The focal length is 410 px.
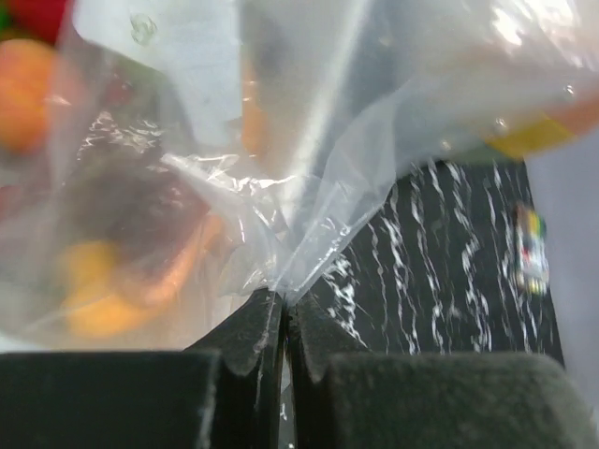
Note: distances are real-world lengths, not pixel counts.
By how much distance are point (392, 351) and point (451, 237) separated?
8.22 inches

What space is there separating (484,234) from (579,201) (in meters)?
0.24

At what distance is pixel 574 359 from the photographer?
75.1 cm

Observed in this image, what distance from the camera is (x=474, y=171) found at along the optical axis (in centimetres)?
68.0

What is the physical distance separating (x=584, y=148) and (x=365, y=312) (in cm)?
56.6

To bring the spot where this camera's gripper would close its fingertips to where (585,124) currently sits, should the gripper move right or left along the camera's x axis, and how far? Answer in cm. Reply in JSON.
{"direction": "right", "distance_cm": 33.8}

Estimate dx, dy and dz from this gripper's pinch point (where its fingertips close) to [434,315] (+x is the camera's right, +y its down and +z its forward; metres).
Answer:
(0.191, 0.106, 0.410)

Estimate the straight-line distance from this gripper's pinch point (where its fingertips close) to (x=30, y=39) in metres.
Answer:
0.27

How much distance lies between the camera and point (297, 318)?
0.319ft

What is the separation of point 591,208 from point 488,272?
0.862ft

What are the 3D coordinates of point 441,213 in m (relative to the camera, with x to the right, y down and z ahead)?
(0.211, -0.016, 0.608)

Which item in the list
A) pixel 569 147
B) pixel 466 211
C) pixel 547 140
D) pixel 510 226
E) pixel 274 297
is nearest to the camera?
pixel 274 297

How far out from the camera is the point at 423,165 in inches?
23.78

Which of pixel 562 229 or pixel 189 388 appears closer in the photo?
pixel 189 388

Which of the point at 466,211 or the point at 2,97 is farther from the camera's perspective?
the point at 466,211

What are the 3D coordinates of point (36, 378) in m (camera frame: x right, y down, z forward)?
(-0.021, 0.013, 0.032)

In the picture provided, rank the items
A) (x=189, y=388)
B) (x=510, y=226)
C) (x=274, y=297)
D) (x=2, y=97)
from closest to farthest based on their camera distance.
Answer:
1. (x=189, y=388)
2. (x=274, y=297)
3. (x=2, y=97)
4. (x=510, y=226)

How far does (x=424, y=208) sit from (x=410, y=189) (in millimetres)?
36

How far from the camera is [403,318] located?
0.52 meters

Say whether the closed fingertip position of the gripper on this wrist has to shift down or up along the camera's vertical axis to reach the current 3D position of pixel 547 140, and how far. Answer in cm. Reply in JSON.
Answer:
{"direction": "up", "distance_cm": 12.5}

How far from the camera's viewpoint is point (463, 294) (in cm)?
60.4

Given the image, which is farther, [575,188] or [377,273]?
[575,188]

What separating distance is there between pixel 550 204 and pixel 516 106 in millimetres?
427

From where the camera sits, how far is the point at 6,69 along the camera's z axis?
258mm

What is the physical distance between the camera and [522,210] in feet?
2.40

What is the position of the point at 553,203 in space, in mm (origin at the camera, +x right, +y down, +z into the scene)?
(489, -40, 784)

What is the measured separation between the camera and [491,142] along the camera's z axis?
52.4 centimetres
